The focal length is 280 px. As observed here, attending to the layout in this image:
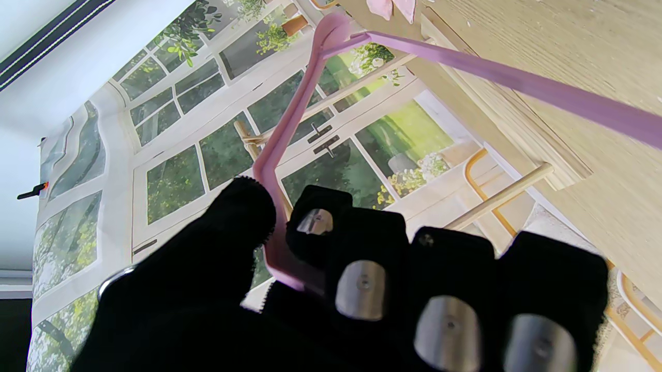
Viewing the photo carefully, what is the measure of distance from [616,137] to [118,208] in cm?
106.9

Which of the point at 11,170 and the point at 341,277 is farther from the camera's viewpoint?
the point at 11,170

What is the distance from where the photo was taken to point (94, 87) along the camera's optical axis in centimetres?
106.6

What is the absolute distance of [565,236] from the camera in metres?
0.487

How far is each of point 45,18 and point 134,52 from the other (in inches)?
9.89

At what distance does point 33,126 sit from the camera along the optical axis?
106.8cm

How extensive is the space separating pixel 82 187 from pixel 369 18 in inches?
39.45

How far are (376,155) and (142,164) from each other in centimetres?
72.2

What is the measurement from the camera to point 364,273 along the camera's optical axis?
0.238 feet

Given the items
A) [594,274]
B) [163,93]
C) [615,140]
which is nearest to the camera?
[594,274]

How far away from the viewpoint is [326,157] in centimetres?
72.2

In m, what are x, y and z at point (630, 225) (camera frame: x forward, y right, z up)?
(0.318, 0.335, -0.044)

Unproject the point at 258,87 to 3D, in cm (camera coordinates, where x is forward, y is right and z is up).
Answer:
(88.2, -24.9, 31.4)

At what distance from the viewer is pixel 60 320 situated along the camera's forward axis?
27.70 inches

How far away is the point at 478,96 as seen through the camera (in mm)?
428

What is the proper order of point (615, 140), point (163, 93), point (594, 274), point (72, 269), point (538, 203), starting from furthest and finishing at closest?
point (163, 93) → point (72, 269) → point (538, 203) → point (615, 140) → point (594, 274)

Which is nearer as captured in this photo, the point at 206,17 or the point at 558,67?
the point at 558,67

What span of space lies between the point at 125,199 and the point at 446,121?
91.6 centimetres

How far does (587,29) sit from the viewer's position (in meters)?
0.232

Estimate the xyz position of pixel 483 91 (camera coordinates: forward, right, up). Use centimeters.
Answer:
(40.9, 21.1, 13.9)

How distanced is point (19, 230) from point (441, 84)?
1.906 metres

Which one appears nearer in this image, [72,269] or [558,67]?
[558,67]

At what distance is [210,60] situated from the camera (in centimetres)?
99.4
